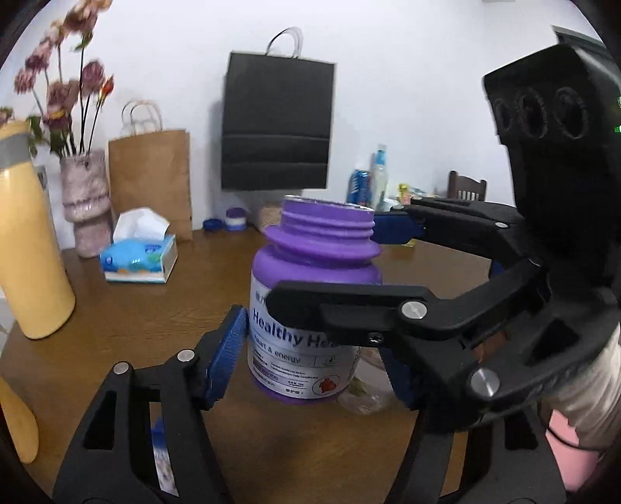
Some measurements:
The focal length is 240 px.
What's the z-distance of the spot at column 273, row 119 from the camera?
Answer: About 46.5 cm.
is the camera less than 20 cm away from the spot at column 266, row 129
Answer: No.
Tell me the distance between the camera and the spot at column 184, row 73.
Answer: The spot at column 184, row 73 sits about 40.9 cm away.
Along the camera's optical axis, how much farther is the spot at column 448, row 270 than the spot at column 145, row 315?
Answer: by 23.3 cm
